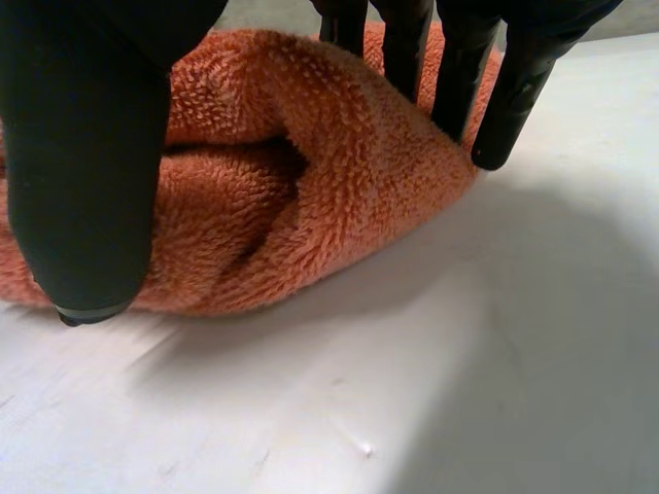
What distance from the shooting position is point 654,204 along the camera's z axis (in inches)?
5.42

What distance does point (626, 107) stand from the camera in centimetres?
22.6

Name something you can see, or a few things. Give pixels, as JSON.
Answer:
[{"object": "bunched towel", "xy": [308, 174]}]

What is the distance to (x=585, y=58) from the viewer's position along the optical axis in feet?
1.275

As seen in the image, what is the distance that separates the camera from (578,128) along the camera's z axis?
0.689 feet

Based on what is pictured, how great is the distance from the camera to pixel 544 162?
0.595ft

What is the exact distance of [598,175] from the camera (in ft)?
0.530

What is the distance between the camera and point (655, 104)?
0.223 metres

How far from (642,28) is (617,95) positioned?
341 mm

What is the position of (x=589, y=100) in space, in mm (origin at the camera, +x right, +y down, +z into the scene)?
(166, -90, 252)

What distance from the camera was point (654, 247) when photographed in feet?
0.398

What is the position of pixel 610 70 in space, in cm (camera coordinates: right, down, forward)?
(22.6, -13.8, 32.0)

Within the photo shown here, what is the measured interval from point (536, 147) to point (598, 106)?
7.9 centimetres

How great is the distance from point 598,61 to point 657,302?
348 mm
